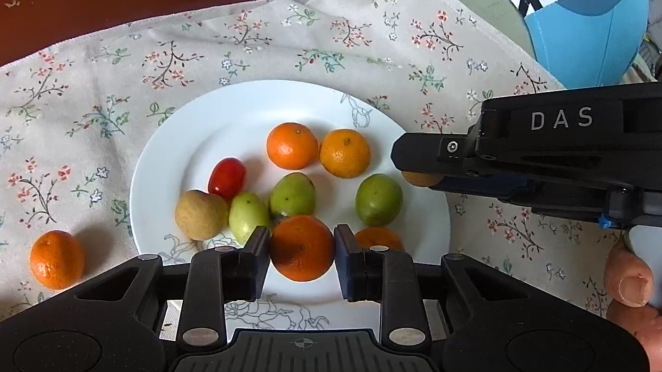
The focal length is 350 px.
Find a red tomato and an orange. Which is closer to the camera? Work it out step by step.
Red tomato: pixel (227, 177), depth ≈ 20.3 cm
Orange: pixel (302, 248), depth ≈ 13.9 cm
Depths: 13.9 < 20.3
Closer: orange
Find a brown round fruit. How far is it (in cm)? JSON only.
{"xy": [201, 215], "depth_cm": 17.8}
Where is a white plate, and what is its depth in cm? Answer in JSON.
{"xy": [191, 144], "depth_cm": 22.9}
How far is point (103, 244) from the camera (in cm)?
17.8
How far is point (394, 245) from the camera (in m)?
0.184
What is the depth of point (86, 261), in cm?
16.8
